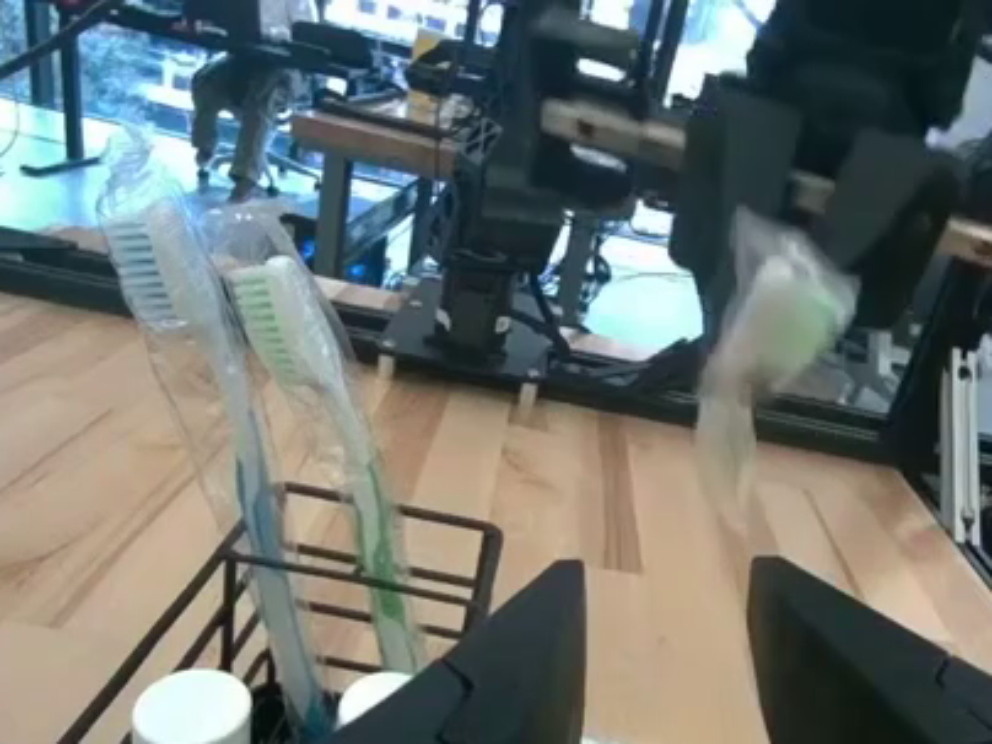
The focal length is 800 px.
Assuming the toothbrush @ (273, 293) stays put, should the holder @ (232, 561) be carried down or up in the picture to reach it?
up
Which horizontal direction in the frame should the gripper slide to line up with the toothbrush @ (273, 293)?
left
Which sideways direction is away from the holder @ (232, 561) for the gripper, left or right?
right
